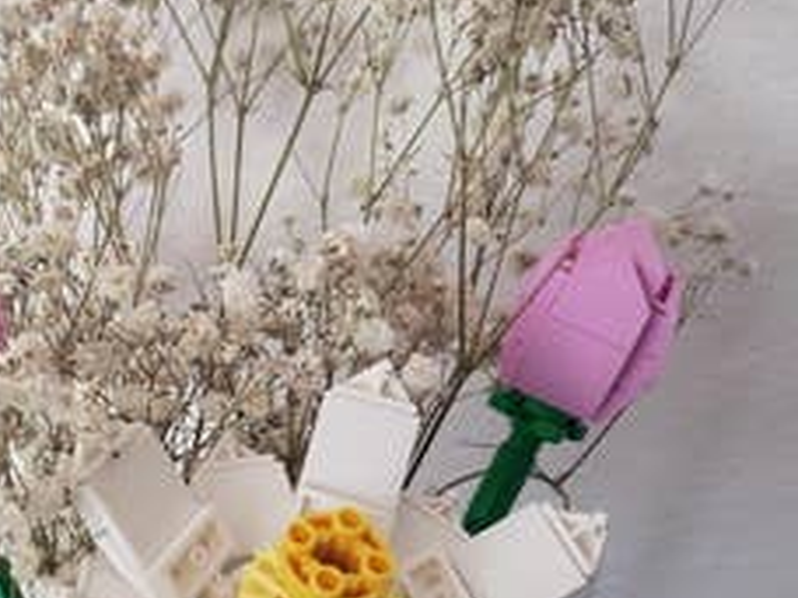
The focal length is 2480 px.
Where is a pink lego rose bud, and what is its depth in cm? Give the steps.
Position in the image: (579, 351)
Edge pixels: (470, 529), (649, 229)
Apparent span = √((649 - 470)² + (529 - 229)²) = 349 px
Physical span ≈ 7.2 cm
Distance from the camera = focal length × physical span / apparent span = 2480 × 7.2 / 349 = 51.2 cm
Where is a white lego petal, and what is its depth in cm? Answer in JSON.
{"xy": [502, 578], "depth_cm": 48.4}
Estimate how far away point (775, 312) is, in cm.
58.4
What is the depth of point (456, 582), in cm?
48.6
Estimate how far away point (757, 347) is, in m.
0.589
